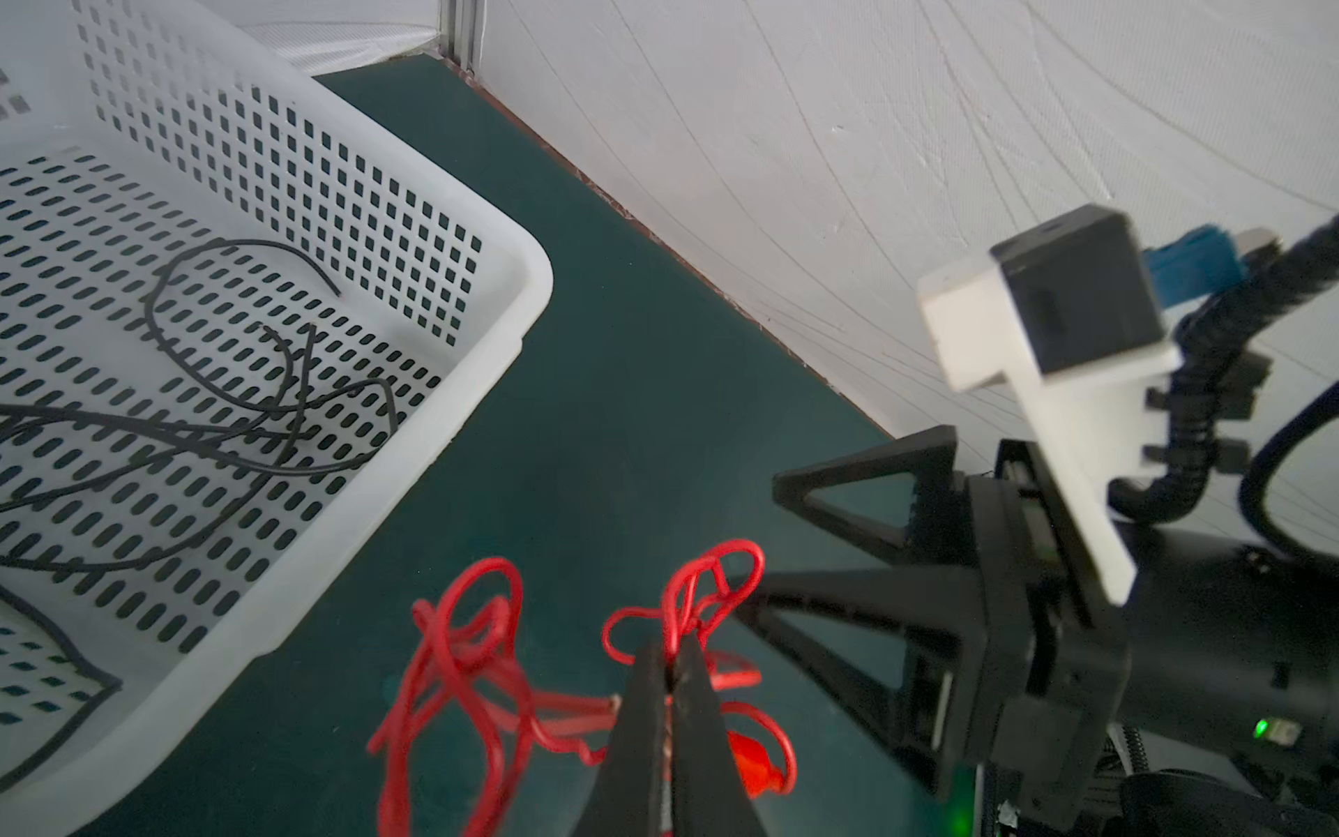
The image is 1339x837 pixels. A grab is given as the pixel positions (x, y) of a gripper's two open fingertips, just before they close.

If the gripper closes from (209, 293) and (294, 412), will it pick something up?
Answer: No

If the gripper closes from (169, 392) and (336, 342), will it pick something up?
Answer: Yes

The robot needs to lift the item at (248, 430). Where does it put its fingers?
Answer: [[143, 375], [339, 333]]

